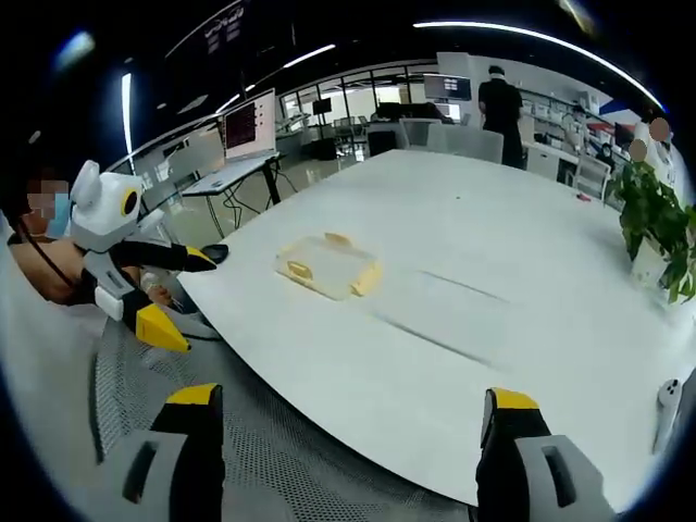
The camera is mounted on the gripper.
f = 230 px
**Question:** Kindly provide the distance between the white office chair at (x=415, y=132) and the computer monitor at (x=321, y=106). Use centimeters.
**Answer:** Roughly 323.8 centimetres.

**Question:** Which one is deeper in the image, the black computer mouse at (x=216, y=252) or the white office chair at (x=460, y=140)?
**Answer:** The white office chair is further.

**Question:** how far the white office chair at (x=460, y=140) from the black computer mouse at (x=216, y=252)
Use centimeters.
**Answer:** It's about 127.3 centimetres.

